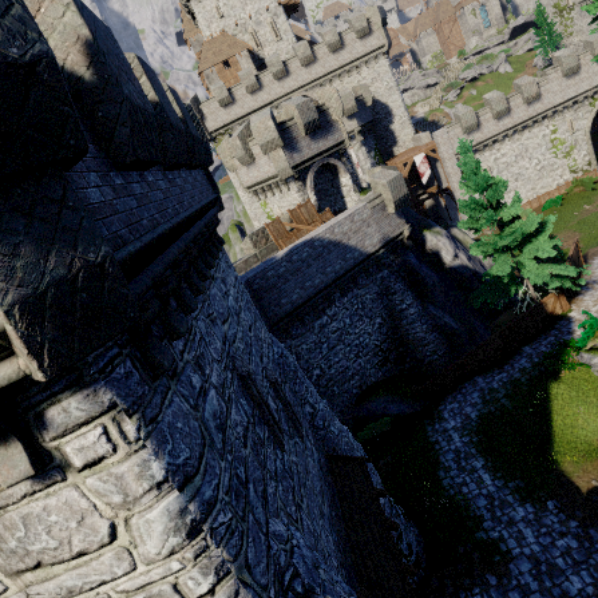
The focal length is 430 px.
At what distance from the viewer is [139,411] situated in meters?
4.11

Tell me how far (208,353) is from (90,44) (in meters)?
4.32

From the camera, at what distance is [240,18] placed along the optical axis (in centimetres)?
5062

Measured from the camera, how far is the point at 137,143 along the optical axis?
488cm

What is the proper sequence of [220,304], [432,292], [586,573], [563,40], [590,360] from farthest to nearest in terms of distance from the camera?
[563,40] → [432,292] → [590,360] → [586,573] → [220,304]

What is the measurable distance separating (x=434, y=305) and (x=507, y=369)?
539cm

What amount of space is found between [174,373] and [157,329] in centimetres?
58

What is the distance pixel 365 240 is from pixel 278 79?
88.2 feet

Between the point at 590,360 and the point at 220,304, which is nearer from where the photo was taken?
the point at 220,304

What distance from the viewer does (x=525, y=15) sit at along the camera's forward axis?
76.5 meters

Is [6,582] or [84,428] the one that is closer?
[84,428]

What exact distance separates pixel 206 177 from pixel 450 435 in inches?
629

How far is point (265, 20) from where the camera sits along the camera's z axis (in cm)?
5099

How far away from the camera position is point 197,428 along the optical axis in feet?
16.6

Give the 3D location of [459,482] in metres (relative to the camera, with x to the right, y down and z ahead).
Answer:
(6.55, 7.44, 17.89)

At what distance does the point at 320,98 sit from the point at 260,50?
104ft

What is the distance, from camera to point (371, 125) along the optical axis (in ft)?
137

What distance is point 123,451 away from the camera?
13.1ft

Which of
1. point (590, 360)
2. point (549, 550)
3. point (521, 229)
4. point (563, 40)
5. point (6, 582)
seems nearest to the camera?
point (6, 582)

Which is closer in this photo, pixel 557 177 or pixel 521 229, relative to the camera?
pixel 521 229

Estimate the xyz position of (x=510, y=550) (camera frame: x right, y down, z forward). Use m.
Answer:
(6.99, 8.29, 14.60)

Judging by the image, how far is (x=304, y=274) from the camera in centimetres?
2119

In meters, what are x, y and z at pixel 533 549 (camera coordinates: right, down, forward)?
(7.59, 8.08, 14.31)
